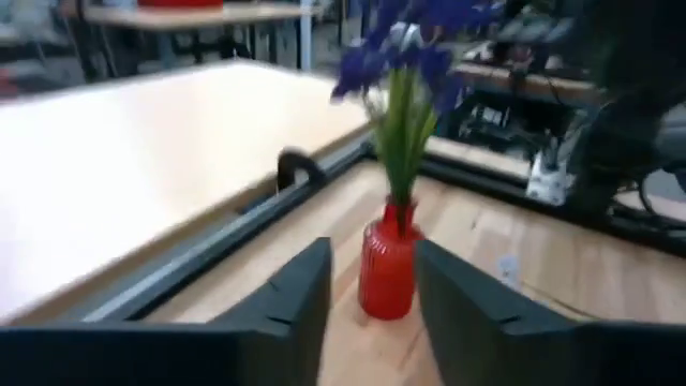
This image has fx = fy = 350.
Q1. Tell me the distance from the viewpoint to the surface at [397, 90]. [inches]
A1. Depth: 9.0 inches.

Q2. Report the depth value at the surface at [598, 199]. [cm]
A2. Somewhere near 49.1 centimeters.

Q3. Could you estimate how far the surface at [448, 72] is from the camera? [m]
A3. Maybe 0.208 meters.

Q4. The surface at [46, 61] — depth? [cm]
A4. 293.2 centimeters or so.

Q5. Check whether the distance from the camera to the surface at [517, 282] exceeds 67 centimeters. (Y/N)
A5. N.

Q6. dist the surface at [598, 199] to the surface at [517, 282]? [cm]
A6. ~20.5 centimeters

